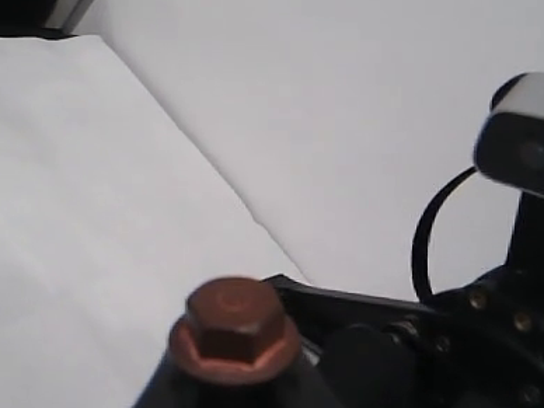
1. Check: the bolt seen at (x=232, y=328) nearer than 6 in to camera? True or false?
True.
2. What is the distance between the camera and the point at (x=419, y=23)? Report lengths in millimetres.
About 681 mm.
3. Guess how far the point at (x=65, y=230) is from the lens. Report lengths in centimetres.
About 56.2 cm.
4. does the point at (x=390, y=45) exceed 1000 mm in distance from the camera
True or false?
False.
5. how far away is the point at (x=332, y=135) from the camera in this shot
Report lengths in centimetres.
About 74.0 cm.
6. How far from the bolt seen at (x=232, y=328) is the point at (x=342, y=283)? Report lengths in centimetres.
About 67.9 cm.
